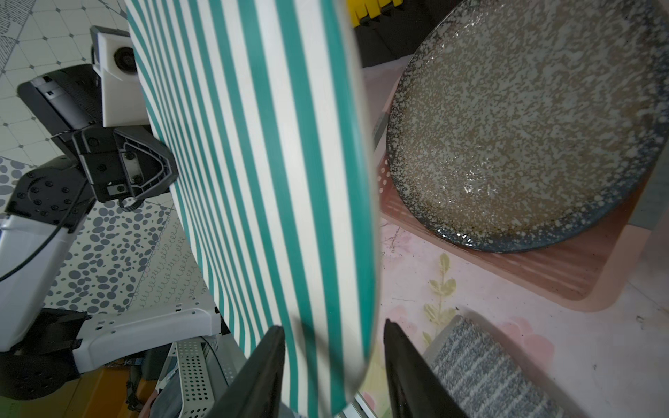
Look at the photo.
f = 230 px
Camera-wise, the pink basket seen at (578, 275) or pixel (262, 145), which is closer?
Pixel (262, 145).
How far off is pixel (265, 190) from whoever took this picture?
9.1 cm.
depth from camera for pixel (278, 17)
5.6 cm.
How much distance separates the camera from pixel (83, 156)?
22.3 cm.
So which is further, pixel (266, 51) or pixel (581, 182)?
Pixel (581, 182).
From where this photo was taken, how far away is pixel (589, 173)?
21.1 cm.
